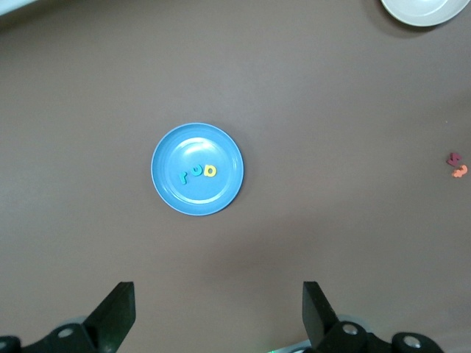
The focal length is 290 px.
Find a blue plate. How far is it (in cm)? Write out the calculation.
Location: (196, 165)
Edges: (151, 169), (243, 169)
Span in the image = 243 - 151 = 92 px
Real span ≈ 19.8 cm
Depth = focal length * real span / span in the image = 290 * 19.8 / 92 = 62.4 cm
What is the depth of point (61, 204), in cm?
65.2
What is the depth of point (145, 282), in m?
0.664
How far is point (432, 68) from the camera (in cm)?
58.9
